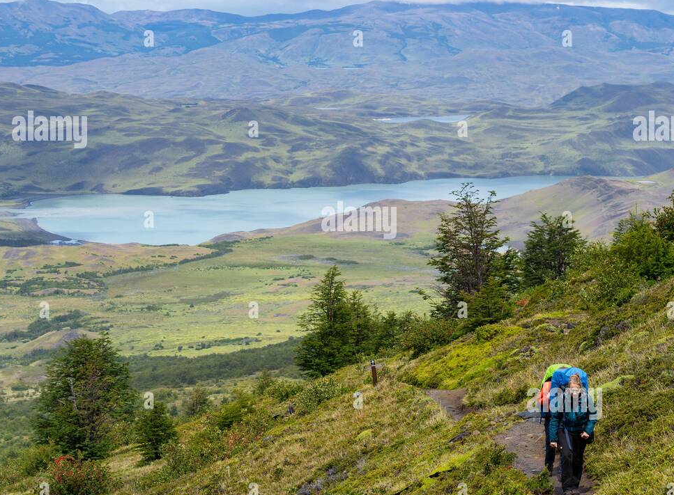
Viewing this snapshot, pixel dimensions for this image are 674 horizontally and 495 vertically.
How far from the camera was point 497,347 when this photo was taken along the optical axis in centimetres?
2755

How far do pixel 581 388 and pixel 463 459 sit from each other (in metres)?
3.84

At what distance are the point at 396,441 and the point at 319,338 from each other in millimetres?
34796

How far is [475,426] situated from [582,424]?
5.97 m

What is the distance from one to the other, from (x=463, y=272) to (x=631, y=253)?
2827cm

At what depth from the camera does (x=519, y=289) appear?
63805mm

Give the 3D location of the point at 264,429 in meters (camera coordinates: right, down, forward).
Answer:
(-3.38, 8.51, 31.51)

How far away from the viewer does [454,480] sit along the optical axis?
13.6 meters

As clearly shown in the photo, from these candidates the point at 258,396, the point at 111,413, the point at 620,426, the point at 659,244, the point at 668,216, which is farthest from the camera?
the point at 111,413

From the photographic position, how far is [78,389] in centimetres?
5769

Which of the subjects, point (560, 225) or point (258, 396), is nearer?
point (258, 396)

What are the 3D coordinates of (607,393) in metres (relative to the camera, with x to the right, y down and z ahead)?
(6.28, 3.40, 15.41)

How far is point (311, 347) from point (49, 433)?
20.9 metres

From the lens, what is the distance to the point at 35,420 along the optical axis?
204 feet

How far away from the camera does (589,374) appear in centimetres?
1779

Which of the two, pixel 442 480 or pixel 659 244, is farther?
pixel 659 244

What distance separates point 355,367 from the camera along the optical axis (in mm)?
43393

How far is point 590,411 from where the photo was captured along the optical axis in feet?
38.0

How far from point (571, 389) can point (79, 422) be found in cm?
4896

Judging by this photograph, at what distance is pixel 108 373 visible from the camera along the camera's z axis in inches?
2585

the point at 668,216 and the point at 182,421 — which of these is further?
the point at 182,421

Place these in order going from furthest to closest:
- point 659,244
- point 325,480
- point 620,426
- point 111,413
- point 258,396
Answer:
1. point 111,413
2. point 258,396
3. point 659,244
4. point 325,480
5. point 620,426

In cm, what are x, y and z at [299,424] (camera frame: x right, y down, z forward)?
(-158, 747, 2840)
